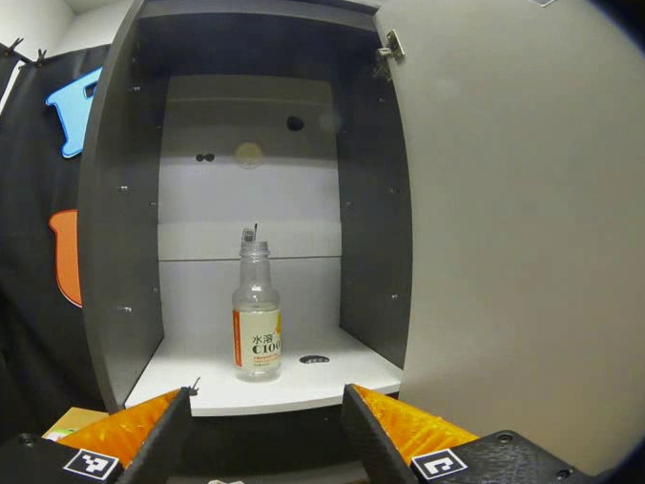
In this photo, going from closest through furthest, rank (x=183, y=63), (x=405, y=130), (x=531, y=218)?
(x=531, y=218)
(x=405, y=130)
(x=183, y=63)

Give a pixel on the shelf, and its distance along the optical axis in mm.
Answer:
(207, 387), 306 mm

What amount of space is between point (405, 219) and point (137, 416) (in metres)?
0.36

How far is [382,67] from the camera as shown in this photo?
15.04 inches

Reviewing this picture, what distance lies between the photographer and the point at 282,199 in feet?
1.86

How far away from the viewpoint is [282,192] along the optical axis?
567 mm

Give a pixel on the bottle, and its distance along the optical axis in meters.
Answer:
(257, 317), 0.349 meters

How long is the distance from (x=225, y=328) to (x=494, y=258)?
0.47m

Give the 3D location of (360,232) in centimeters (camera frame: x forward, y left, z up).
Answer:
(50.3, -6.3, 1.8)

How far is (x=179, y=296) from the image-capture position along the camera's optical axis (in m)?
0.50

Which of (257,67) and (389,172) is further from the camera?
(257,67)

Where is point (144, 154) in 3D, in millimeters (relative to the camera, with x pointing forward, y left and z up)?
(396, 268, 160)

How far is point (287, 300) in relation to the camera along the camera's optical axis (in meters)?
0.57

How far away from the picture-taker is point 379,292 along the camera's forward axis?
0.43 metres

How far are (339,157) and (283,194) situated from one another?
14.2 cm

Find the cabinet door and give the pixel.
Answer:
(545, 217)

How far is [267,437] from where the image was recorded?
42.3 centimetres

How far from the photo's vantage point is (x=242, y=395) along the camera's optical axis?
29.3 cm

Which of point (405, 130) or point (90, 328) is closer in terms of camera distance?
point (90, 328)

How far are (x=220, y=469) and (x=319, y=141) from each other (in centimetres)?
69.3
